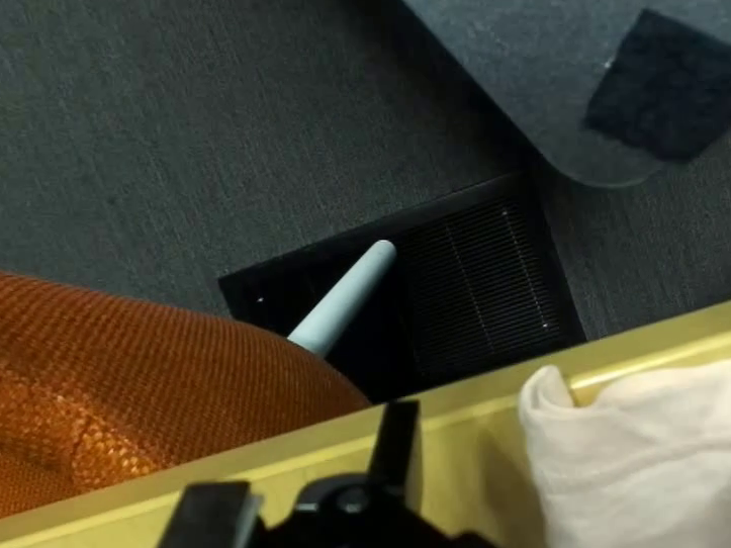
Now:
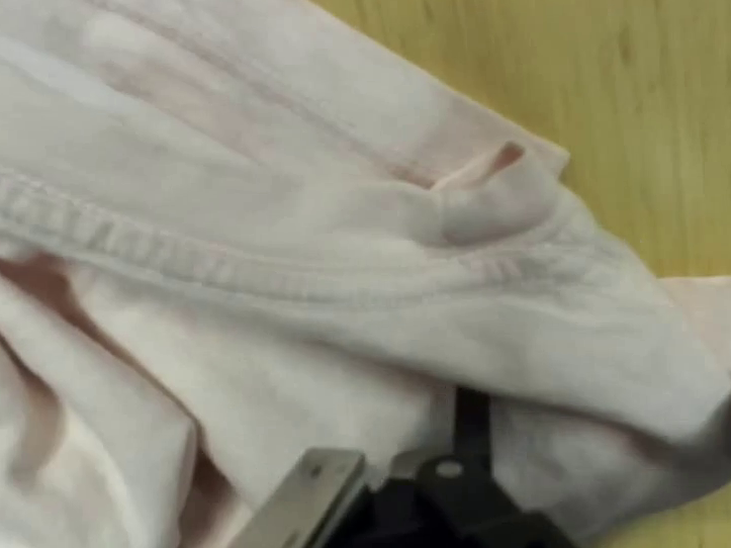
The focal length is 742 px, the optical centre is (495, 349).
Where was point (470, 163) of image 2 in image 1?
out of view
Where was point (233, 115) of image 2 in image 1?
out of view
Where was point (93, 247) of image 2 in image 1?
out of view
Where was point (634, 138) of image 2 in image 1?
out of view
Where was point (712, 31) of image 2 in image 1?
out of view
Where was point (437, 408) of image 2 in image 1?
out of view
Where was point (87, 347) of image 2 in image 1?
out of view
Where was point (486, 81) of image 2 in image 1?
out of view
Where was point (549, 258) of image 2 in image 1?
out of view
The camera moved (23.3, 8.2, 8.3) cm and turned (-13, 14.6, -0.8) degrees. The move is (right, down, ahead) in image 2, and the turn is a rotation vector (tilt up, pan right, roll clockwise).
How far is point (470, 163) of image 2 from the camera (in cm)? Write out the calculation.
In image 1: out of view, so can't triangulate
Estimated depth: about 15.3 cm
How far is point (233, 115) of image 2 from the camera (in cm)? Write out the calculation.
In image 1: out of view, so can't triangulate
Estimated depth: about 14.6 cm
